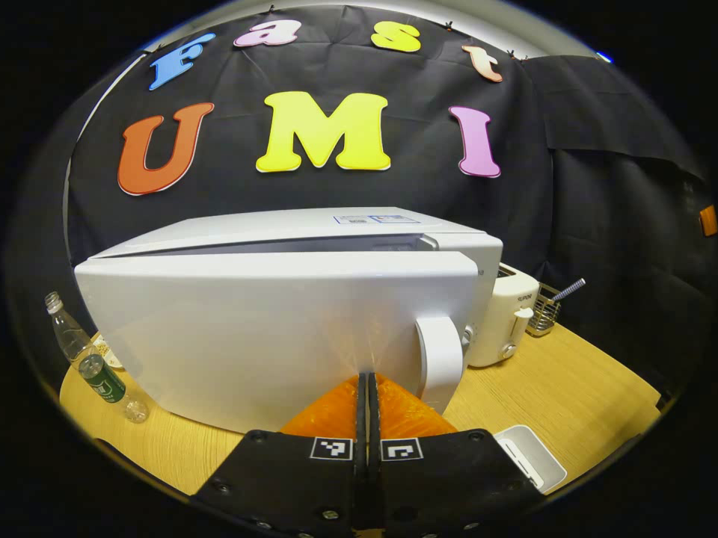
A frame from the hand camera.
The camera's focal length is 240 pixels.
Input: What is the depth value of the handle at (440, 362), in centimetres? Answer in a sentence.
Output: From the viewpoint of this photo, the handle at (440, 362) is 11.2 cm away.
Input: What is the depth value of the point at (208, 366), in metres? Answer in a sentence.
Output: The point at (208, 366) appears at a camera distance of 0.128 m.
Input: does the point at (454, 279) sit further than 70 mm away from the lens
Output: Yes
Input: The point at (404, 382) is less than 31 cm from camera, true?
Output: Yes
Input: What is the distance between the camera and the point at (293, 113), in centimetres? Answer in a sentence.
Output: The distance between the lens and the point at (293, 113) is 48.2 cm.
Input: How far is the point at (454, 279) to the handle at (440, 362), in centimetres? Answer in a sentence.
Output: The real-world distance between the point at (454, 279) and the handle at (440, 362) is approximately 5.2 cm.
